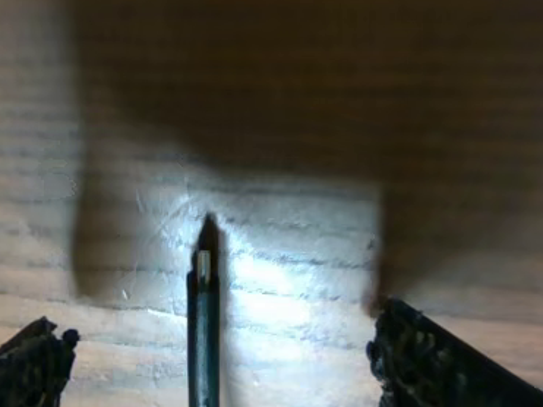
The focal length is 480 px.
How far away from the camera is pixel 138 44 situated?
0.251ft

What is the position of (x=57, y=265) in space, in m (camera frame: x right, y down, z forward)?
(-0.046, 0.014, 0.098)

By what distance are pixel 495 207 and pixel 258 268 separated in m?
0.04

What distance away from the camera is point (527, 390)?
0.07 meters

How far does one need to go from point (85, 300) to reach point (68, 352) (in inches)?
0.53

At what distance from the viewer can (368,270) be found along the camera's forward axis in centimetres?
9.8

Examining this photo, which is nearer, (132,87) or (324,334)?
(132,87)

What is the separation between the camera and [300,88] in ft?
0.26

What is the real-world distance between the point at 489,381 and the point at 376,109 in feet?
0.14

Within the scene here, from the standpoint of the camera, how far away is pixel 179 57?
78 millimetres

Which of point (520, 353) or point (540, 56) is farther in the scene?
point (520, 353)

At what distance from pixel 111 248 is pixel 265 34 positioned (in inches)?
2.07

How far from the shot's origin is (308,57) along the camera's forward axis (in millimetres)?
78

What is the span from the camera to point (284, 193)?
0.09m

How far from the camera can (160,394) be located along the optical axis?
11.6cm

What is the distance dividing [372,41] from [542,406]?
0.06 metres

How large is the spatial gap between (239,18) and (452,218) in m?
0.05

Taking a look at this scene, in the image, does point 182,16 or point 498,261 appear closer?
point 182,16

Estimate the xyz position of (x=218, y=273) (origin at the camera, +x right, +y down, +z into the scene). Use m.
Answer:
(-0.011, 0.014, 0.099)

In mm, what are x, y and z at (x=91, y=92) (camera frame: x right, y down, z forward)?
(-32, -20, 80)

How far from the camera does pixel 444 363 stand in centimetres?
7.5
